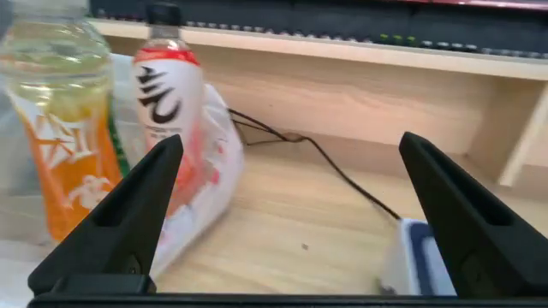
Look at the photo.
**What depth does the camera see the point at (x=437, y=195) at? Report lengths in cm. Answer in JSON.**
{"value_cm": 9.7}

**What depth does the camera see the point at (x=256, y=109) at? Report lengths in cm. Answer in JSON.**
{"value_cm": 54.6}

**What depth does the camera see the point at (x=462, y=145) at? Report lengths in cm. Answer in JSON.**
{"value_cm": 51.1}

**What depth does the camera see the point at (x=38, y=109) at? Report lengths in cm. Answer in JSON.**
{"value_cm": 18.6}

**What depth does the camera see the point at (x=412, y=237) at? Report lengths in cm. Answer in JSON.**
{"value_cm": 20.5}

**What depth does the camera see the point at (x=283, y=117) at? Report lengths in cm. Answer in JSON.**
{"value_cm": 54.8}

